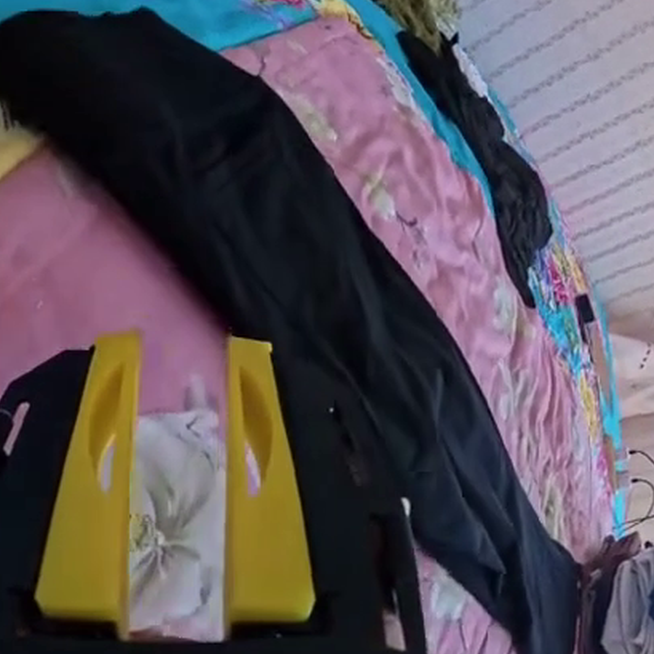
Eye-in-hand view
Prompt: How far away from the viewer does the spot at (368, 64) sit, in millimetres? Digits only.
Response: 723

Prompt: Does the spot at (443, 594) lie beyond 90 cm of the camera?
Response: no

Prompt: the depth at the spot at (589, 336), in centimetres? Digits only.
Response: 165.7

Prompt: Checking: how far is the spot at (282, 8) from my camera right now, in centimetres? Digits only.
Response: 60.5

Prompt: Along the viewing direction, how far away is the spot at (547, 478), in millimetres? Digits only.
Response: 831

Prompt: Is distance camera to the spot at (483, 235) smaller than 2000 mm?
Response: yes

